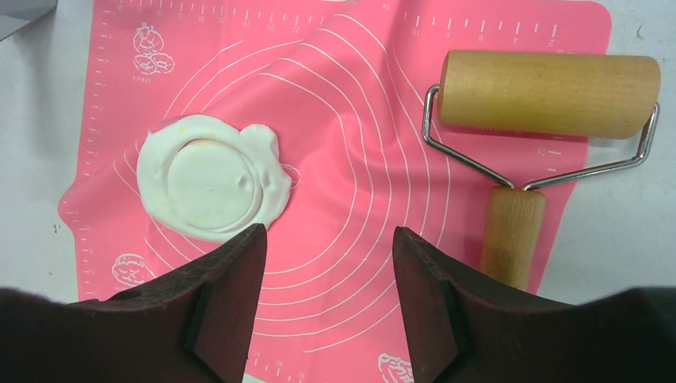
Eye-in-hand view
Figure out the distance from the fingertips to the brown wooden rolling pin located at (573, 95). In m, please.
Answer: Approximately 0.132 meters
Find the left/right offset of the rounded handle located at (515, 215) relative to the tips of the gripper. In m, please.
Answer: Right by 0.098 meters
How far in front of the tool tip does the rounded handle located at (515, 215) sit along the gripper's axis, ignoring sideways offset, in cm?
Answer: Approximately 2.5 centimeters
